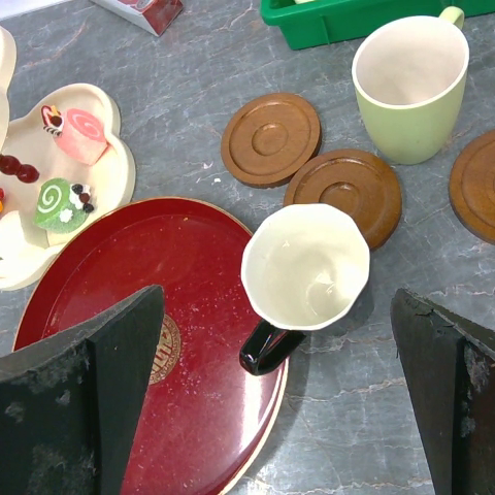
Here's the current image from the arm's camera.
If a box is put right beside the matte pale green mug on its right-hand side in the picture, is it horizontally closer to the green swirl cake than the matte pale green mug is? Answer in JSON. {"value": "no"}
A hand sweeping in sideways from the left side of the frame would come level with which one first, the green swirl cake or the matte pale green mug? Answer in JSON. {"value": "the green swirl cake"}
